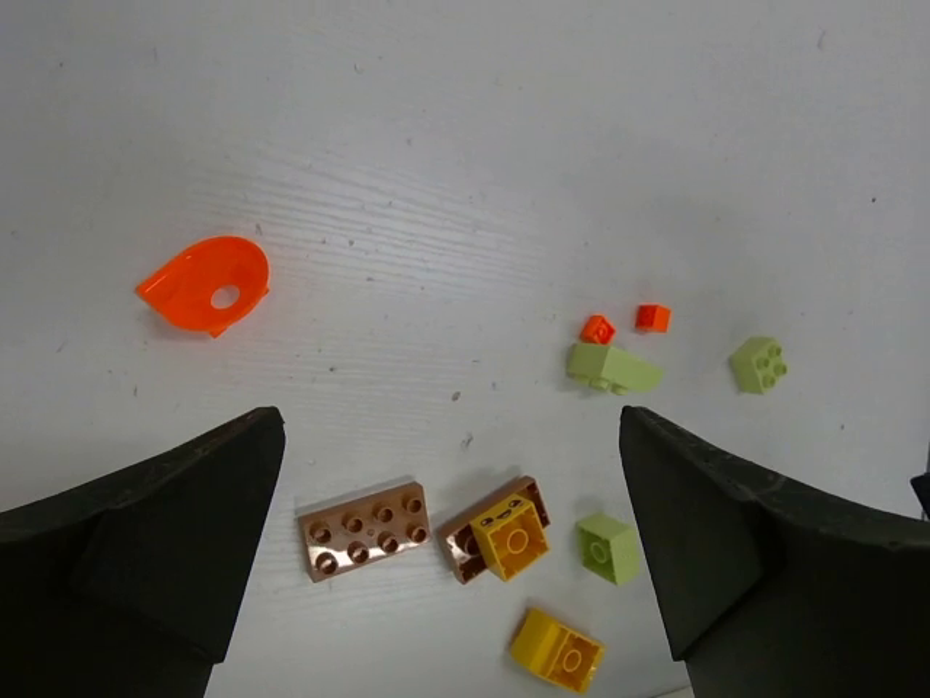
Operator: Sharing only one half of the picture, right or left, which half would mostly show the glossy pale green lego located at (x=757, y=364)?
Robot: right
Operator: Suppose the image is mirrored across its horizontal midline. Is the glossy pale green lego located at (x=757, y=364) then right or left of centre?
Robot: right
